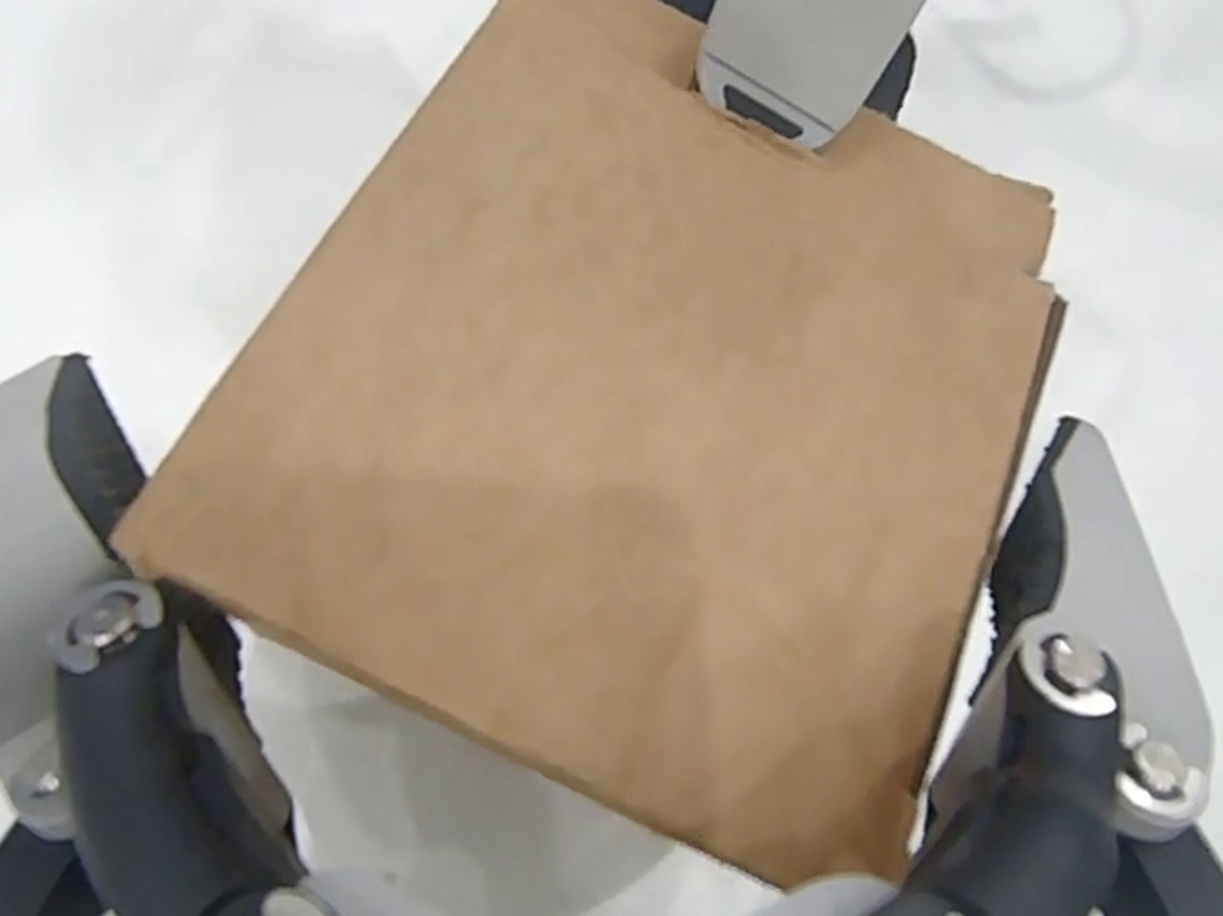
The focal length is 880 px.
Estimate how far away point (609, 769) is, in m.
0.079
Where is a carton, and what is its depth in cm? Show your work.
Pixel: (622, 428)
Edges: (321, 244), (979, 577)
Size in the image = sqrt((979 - 321)^2 + (577 - 244)^2) = 737 px
Real size: about 8.1 cm
Depth = focal length * real size / size in the image = 880 * 8.1 / 737 = 9.7 cm
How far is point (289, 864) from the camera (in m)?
0.071
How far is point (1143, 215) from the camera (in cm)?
23.0
